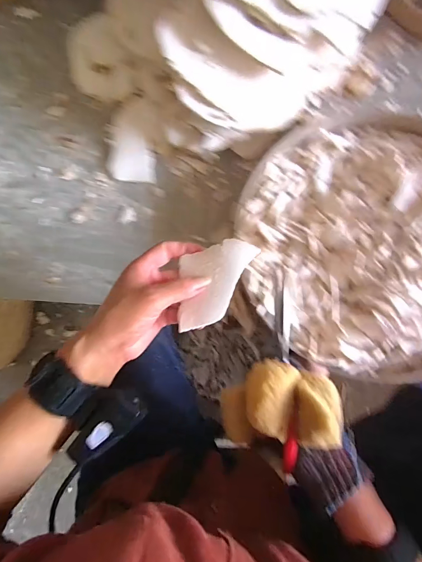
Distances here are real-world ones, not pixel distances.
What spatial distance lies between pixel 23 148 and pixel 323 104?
416 millimetres

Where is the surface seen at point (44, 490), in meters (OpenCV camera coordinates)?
(-0.267, 0.336, 0.536)

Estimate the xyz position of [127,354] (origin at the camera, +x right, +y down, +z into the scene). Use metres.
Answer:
(-0.076, 0.067, 0.306)

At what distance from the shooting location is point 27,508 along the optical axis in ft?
1.68

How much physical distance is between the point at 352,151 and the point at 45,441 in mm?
450

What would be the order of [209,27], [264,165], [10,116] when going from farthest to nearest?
[10,116] → [264,165] → [209,27]

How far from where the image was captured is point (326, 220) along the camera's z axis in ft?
1.28

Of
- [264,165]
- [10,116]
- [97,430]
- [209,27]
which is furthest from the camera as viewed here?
[10,116]

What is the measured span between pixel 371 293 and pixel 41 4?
24.81 inches

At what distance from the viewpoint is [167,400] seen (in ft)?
1.67

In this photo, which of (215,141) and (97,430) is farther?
(215,141)

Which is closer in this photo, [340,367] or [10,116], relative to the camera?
[340,367]

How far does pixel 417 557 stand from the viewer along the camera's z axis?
0.26 m

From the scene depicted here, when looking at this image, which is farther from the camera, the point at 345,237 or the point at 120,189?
the point at 120,189

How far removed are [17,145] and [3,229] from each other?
0.398ft

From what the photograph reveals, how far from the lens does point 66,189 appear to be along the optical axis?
18.03 inches

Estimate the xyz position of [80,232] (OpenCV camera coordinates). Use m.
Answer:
(-0.175, -0.065, 0.450)

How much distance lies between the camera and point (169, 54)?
354 mm

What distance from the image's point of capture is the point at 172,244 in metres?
0.34

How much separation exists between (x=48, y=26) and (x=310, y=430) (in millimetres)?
655

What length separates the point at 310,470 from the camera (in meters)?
0.28

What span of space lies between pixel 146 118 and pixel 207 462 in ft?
1.48

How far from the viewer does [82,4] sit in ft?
1.76
